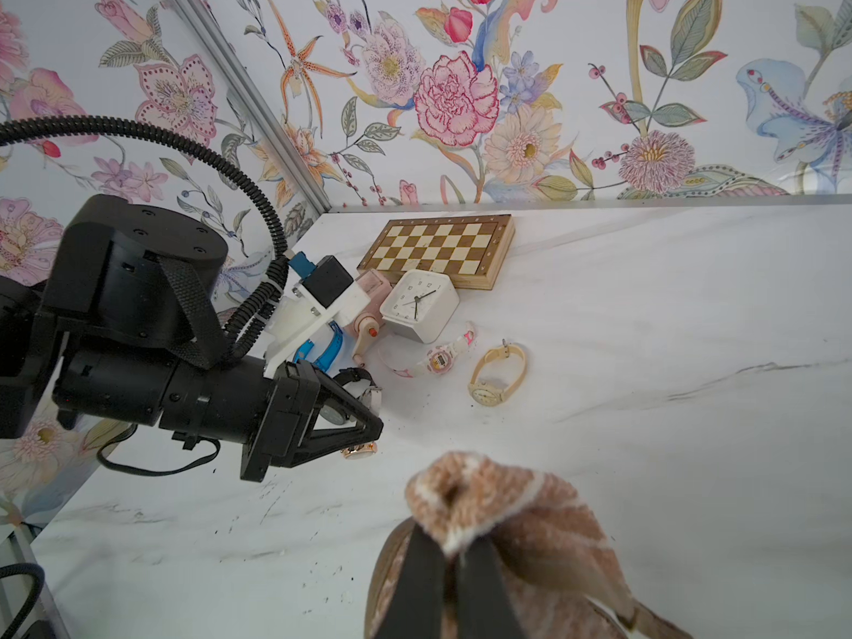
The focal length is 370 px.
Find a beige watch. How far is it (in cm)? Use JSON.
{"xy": [485, 392], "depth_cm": 40.0}
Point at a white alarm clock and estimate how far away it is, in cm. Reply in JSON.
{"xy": [420, 306], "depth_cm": 49.1}
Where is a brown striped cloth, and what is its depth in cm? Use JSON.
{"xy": [470, 496], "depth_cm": 7.8}
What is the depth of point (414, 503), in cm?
8.1
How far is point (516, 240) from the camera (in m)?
0.558
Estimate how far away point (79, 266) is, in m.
0.178
